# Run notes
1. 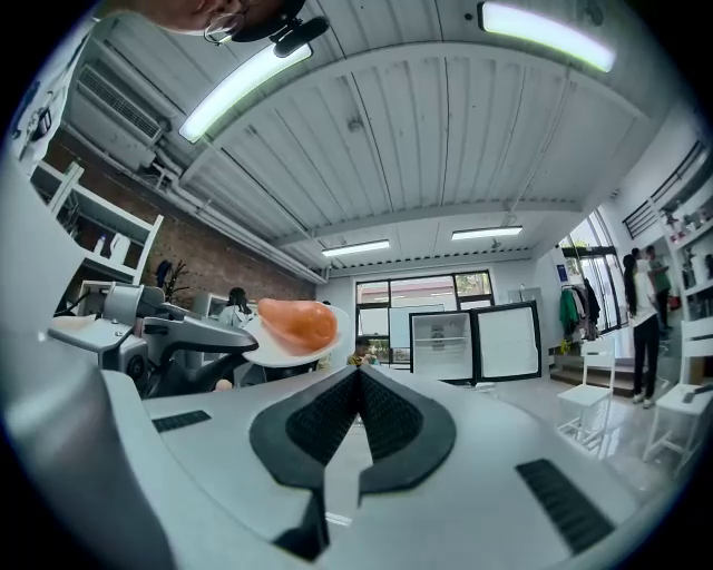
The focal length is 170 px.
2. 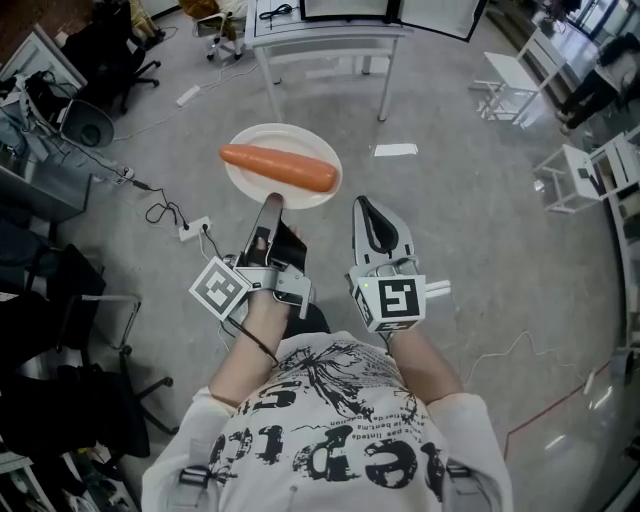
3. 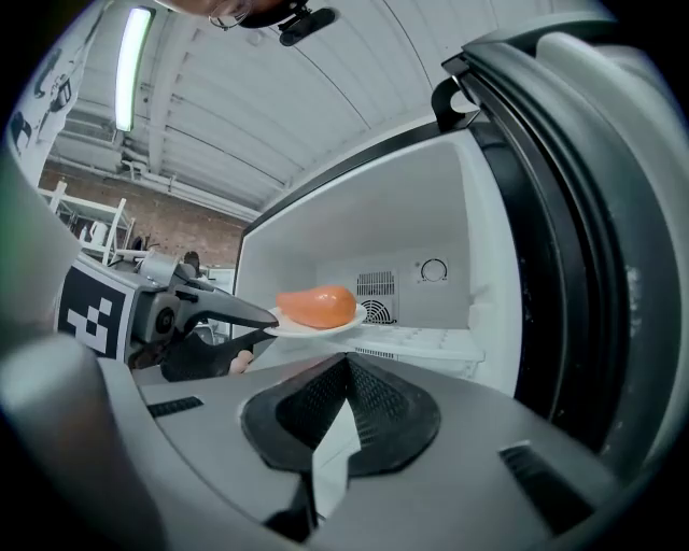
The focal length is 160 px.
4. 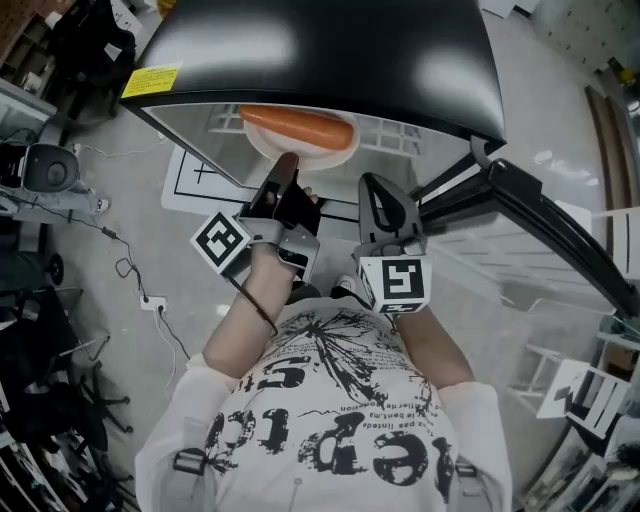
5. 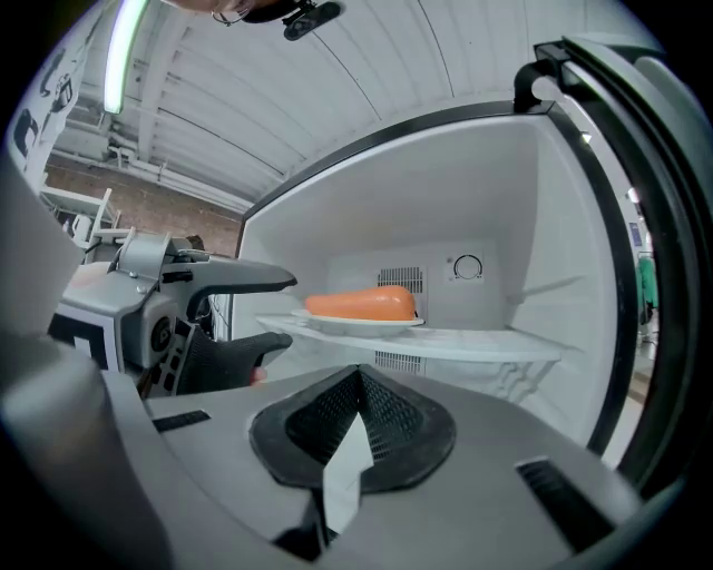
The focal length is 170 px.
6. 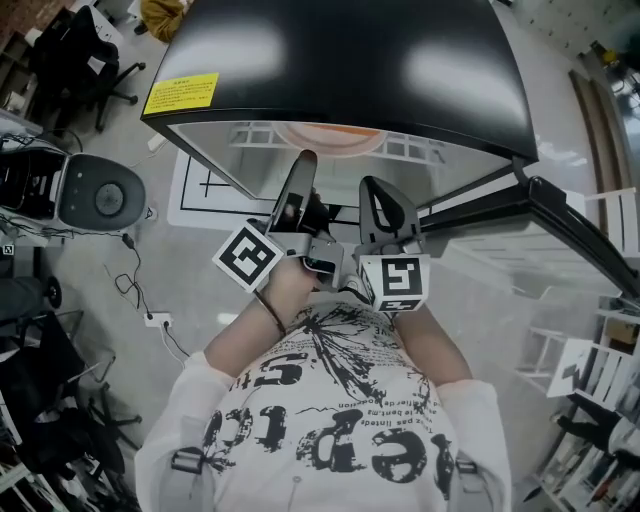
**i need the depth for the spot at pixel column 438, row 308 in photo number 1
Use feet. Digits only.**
10.7

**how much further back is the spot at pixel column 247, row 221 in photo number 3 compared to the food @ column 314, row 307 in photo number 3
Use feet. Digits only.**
7.8

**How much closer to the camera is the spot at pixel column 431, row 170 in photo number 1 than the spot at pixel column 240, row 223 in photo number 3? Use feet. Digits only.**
2.8

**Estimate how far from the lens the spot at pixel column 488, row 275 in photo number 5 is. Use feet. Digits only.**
0.7

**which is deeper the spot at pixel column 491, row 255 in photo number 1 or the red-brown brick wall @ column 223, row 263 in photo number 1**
spot at pixel column 491, row 255 in photo number 1

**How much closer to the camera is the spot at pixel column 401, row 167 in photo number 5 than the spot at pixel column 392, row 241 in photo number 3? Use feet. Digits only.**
0.5

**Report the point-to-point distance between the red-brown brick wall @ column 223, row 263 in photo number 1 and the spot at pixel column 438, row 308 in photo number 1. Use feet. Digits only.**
13.0

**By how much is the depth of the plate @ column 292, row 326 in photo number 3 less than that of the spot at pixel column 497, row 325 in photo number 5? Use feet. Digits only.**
0.1

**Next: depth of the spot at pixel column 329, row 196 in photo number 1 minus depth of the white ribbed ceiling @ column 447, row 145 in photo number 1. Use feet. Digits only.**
2.6

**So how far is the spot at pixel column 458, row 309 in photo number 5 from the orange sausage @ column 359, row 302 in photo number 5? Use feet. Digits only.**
0.6

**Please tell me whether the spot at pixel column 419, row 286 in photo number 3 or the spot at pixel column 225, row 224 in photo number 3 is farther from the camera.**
spot at pixel column 225, row 224 in photo number 3

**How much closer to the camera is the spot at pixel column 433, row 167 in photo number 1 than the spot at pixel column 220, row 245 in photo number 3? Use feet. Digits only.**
1.9

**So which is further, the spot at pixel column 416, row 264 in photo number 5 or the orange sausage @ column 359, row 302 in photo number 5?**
spot at pixel column 416, row 264 in photo number 5

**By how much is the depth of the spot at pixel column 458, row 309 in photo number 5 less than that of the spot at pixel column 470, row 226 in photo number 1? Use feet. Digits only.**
7.9

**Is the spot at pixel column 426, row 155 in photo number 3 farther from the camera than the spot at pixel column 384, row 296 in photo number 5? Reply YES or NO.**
NO

